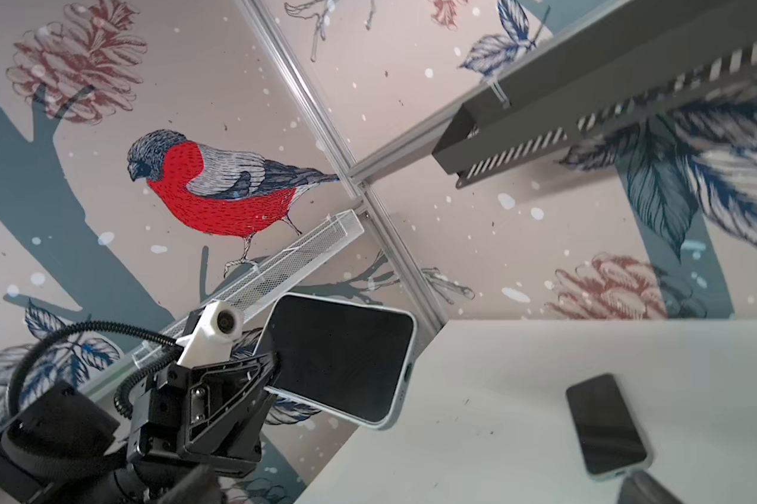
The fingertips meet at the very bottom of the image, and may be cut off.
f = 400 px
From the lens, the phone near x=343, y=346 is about 28.7 centimeters away.
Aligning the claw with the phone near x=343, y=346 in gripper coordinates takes 5.4 centimeters left and 9.2 centimeters down.
